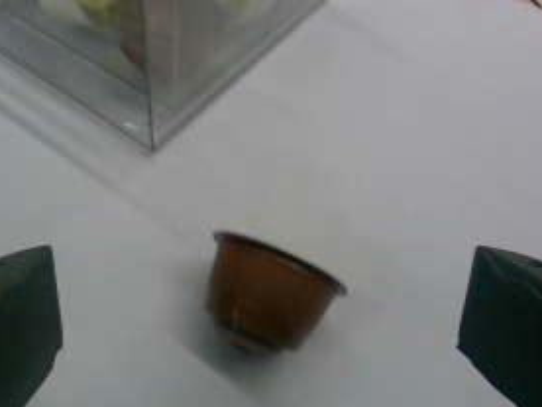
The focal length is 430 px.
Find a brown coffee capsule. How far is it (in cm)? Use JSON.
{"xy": [268, 293], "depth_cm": 14.1}
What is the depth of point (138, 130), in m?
0.22
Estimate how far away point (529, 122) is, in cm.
25.2
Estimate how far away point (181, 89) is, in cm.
23.7
